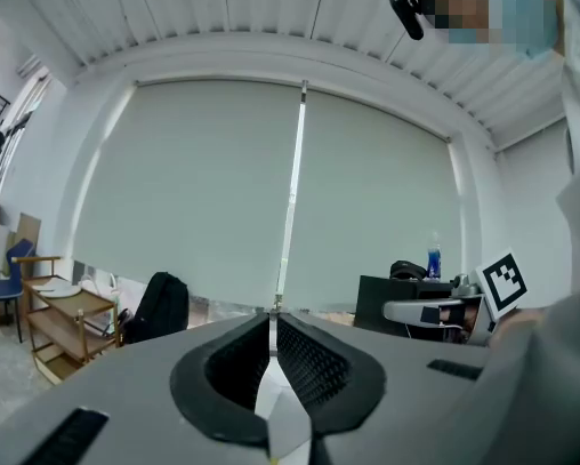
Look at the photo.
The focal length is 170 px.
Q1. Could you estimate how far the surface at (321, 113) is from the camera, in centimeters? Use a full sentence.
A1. The camera sees the surface at (321, 113) at a depth of 124.9 cm.

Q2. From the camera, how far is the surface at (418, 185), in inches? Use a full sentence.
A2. The z-distance from the camera to the surface at (418, 185) is 52.7 in.

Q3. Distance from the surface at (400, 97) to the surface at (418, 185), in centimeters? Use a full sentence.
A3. The distance from the surface at (418, 185) to the surface at (400, 97) is 90.2 cm.

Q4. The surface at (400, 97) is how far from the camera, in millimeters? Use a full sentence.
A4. From the lens, the surface at (400, 97) is about 1291 mm away.

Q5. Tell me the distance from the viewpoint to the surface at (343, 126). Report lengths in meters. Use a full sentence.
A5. In camera coordinates, the surface at (343, 126) has a depth of 1.267 m.

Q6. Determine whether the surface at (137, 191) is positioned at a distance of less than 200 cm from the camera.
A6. yes

